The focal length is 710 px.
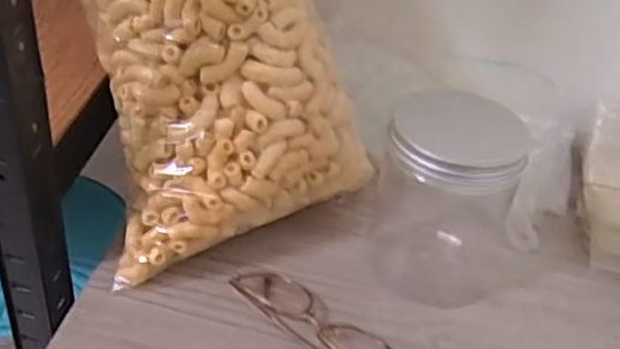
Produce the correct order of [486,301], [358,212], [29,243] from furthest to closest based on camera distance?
[358,212]
[486,301]
[29,243]

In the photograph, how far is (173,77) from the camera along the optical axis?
492 millimetres

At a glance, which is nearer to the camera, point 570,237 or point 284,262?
point 284,262

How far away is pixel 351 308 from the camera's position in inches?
20.69

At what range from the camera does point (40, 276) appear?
0.506 meters

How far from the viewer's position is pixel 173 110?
496mm

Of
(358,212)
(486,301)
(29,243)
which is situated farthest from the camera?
(358,212)

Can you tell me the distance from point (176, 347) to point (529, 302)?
26.1 cm

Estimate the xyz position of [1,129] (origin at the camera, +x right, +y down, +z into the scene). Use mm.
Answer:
(-194, -28, 427)

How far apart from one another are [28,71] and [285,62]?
0.175 m

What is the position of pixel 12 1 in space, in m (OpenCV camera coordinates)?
(-0.173, -0.100, 0.391)

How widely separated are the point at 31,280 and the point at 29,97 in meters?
0.149

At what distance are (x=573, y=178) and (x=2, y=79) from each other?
48.9 centimetres

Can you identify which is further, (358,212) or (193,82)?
(358,212)

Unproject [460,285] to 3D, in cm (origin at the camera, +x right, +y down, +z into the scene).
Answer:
(10.9, 8.1, 54.7)

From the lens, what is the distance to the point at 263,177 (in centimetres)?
50.2

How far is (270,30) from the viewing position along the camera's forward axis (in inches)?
19.28

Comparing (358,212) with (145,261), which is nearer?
(145,261)

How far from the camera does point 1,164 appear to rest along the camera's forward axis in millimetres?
445

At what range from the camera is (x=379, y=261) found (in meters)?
0.560

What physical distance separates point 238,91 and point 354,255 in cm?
16.3

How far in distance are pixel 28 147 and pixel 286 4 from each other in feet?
0.674

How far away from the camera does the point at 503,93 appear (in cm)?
72.7
